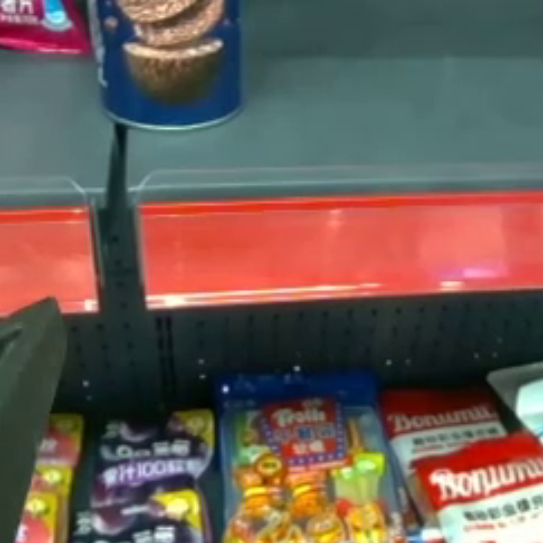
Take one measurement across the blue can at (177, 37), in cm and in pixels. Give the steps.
Real span ≈ 6.2 cm
Edges: (94, 37), (242, 37)
Span in pixels = 242 − 94 = 148 px
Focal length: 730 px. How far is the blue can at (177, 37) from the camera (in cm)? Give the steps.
Depth = focal length × real span / span in pixels = 730 × 6.2 / 148 = 30.6 cm
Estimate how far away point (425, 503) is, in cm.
64.9
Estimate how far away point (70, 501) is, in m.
0.655
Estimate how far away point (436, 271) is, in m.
0.295
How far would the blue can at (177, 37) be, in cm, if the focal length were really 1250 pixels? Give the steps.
Depth = focal length × real span / span in pixels = 1250 × 6.2 / 148 = 52.4 cm
